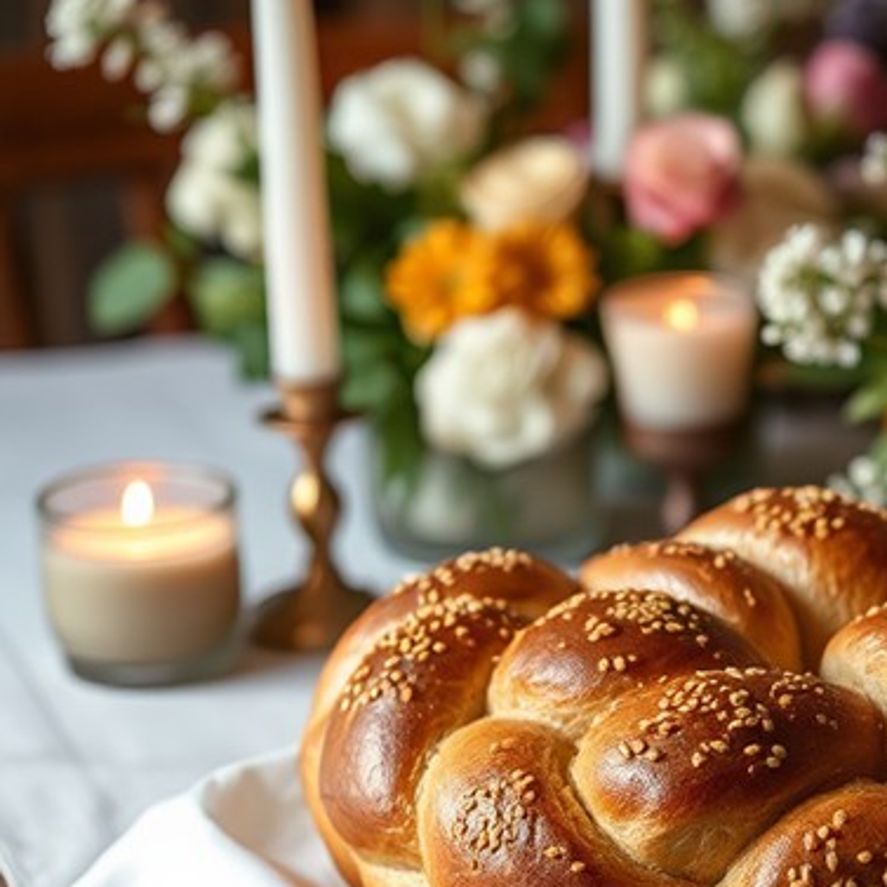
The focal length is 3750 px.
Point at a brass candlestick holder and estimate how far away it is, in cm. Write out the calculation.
Position in the image: (316, 521)
Opposite edges: (309, 650), (314, 384)
Span in pixels = sqrt((314 - 309)^2 + (650 - 384)^2) = 266 px
True span ≈ 10.3 cm
Depth = focal length * true span / span in pixels = 3750 * 10.3 / 266 = 145.2 cm
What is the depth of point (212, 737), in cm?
135.6
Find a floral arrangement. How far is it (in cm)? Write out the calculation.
Position in the image: (492, 168)
Opposite edges: (97, 274), (881, 83)
Span in pixels = sqrt((881 - 97)^2 + (274 - 83)^2) = 807 px
True span ≈ 34.9 cm
Depth = focal length * true span / span in pixels = 3750 * 34.9 / 807 = 162.2 cm
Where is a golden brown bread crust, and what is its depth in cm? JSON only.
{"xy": [718, 765], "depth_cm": 106.9}
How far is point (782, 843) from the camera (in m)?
1.069
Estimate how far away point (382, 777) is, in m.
1.122
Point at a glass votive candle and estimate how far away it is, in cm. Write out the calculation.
Position in the image: (142, 570)
Opposite edges: (123, 464), (161, 683)
Span in pixels = sqrt((161 - 123)^2 + (683 - 464)^2) = 222 px
True span ≈ 8.3 cm
Depth = focal length * true span / span in pixels = 3750 * 8.3 / 222 = 140.2 cm
